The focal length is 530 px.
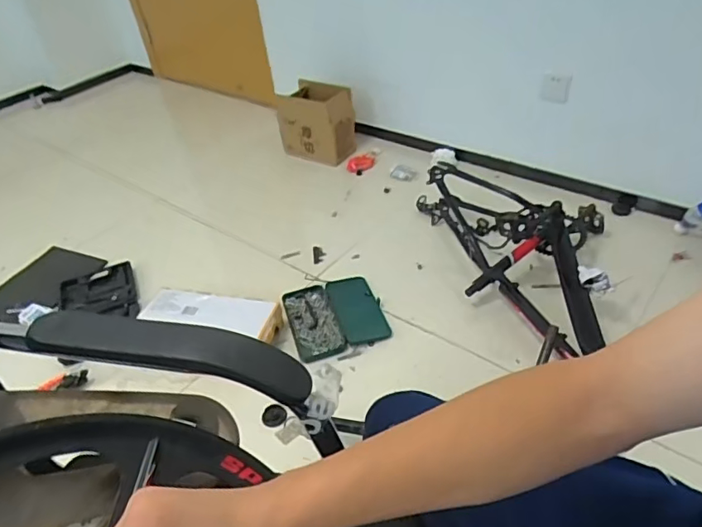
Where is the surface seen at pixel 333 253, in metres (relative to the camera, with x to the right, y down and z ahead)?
(-0.052, -0.029, 1.602)

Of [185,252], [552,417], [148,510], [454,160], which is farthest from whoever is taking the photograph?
[454,160]

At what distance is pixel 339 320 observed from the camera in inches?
55.04

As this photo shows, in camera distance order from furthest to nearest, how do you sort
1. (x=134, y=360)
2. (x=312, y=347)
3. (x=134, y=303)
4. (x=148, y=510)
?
(x=134, y=303)
(x=312, y=347)
(x=134, y=360)
(x=148, y=510)

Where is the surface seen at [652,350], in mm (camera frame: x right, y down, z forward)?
(185, 53, 320)

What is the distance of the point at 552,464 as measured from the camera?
0.35 meters

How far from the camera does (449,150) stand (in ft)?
6.55

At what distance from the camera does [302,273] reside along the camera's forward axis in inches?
61.60

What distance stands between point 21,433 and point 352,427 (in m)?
0.74

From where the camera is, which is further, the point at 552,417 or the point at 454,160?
the point at 454,160

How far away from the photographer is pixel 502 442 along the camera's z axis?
1.130 ft

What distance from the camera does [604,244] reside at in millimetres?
1616

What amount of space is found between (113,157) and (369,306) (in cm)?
122.8

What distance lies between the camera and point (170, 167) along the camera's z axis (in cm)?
202.1

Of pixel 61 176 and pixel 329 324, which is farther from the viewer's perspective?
pixel 61 176

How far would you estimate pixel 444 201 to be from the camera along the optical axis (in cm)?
167.8

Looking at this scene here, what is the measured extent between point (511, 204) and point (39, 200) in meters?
1.75

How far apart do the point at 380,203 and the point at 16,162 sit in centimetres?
135.6

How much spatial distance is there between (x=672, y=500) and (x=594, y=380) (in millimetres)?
245

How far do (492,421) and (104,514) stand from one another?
0.35 metres

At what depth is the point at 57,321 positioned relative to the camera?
515 mm

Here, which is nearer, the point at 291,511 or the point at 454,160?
the point at 291,511

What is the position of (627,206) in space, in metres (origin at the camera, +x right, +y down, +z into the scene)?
(0.882, -0.181, 1.672)
